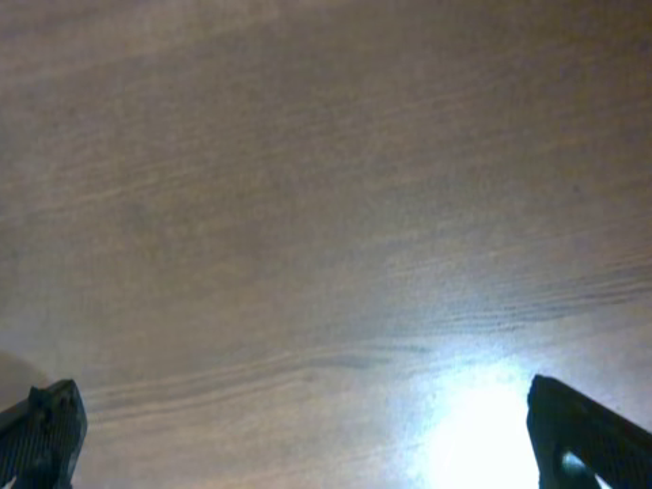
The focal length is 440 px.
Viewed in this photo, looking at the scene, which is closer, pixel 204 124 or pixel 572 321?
pixel 204 124

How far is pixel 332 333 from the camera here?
0.34 meters

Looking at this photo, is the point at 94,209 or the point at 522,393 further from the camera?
the point at 522,393

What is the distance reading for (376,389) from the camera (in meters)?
0.35

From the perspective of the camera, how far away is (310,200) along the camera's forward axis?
33.6cm

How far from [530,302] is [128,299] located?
312mm

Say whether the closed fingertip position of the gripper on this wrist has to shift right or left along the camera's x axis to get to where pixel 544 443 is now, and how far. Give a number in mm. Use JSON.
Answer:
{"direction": "right", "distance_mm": 49}

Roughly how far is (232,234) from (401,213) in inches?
5.11

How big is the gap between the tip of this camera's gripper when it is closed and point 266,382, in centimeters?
26.2

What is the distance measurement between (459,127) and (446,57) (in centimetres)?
5.3

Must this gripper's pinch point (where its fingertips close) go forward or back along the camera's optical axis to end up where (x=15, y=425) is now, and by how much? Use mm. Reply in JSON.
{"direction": "back", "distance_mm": 23}

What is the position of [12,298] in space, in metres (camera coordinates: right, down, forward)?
(-0.244, 0.042, 0.325)

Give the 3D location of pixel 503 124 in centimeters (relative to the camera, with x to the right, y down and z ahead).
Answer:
(13.4, -9.1, 34.3)

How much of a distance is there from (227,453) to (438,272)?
0.22 m

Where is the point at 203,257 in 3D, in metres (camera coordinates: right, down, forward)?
(-0.095, 0.010, 0.333)

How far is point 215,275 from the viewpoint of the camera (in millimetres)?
335

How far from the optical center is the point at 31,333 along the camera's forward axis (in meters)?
0.33

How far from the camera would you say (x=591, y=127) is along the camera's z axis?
0.35m

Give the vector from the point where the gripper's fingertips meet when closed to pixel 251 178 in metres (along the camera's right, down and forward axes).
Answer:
(-0.050, -0.085, 0.238)

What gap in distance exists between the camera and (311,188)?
0.34m

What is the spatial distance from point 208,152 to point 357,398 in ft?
0.73

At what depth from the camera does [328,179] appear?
1.104ft

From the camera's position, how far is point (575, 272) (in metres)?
0.35

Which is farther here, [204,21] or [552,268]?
[552,268]

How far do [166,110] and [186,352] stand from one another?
0.19 metres
